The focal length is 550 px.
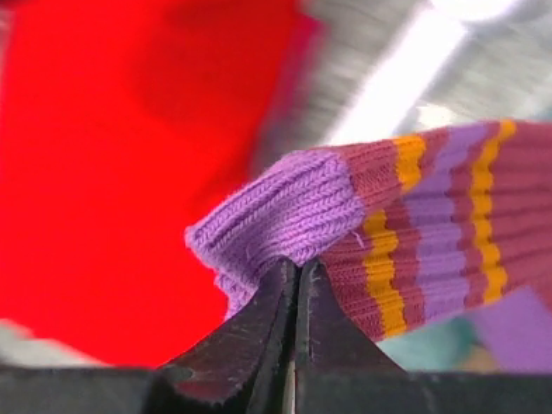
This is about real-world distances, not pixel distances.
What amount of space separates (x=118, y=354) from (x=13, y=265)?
0.101 metres

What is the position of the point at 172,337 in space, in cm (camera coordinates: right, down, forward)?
(-6.6, 8.4, 36.2)

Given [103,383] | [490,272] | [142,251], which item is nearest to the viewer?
[103,383]

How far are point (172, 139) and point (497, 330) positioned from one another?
22.7 centimetres

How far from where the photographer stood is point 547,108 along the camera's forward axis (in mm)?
310

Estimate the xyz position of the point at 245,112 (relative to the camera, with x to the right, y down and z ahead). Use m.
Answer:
(-0.018, -0.057, 0.334)

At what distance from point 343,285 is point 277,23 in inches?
8.92

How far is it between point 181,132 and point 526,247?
22.0 cm

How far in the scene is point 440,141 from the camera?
0.166 meters

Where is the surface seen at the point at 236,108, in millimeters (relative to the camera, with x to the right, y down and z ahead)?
(-23, -59, 336)

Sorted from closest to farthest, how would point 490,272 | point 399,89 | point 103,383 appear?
point 103,383 → point 490,272 → point 399,89

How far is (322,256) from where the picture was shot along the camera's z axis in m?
0.149

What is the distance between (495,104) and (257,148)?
5.79 inches

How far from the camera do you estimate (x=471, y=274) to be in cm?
18.3

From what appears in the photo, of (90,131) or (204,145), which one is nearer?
(204,145)

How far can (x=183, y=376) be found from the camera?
7.2cm

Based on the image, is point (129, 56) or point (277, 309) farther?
point (129, 56)

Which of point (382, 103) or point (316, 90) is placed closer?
point (382, 103)

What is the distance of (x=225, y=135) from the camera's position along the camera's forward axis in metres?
0.335

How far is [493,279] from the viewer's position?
190 millimetres

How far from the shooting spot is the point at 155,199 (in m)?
0.357

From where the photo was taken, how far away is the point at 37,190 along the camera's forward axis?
1.299 ft

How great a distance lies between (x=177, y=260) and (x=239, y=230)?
222mm
